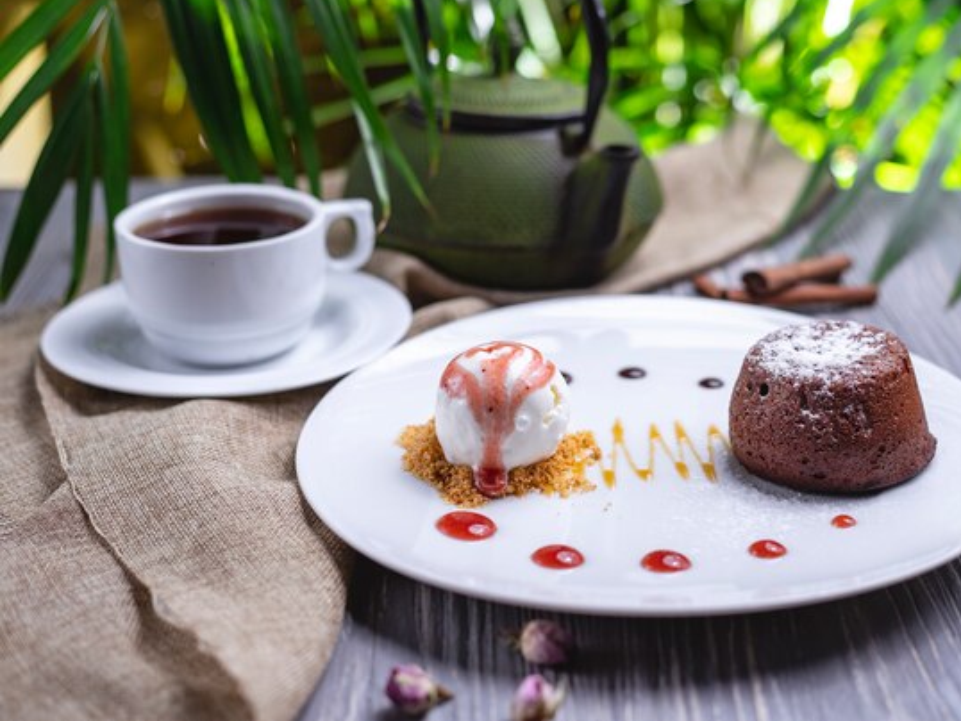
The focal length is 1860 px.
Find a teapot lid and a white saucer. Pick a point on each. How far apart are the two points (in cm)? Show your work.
Teapot lid: at (511, 102), depth ≈ 88.2 cm
White saucer: at (154, 373), depth ≈ 78.4 cm
Offset in the image plane ≈ 19.6 cm
Depth offset = 88.2 - 78.4 = 9.8 cm
Distance = √(offset in the image plane² + depth offset²) = √(19.6² + 9.8²) = 21.9 cm
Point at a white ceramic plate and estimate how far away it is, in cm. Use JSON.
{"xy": [661, 500], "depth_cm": 69.4}
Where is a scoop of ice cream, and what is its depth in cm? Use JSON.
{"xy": [501, 411], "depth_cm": 69.3}
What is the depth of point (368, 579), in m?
0.669
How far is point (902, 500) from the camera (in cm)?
68.4
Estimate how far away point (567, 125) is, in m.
0.886
